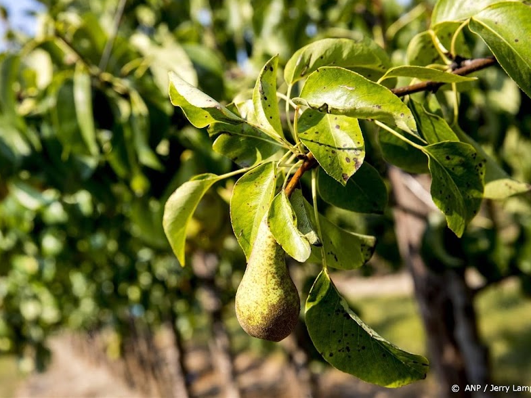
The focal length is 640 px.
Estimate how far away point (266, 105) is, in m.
0.56
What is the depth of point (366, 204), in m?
0.65
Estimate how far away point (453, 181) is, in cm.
55.5
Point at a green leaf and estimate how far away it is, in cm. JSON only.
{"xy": [355, 341], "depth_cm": 51.1}
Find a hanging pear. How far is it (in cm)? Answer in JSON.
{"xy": [266, 290], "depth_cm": 51.6}
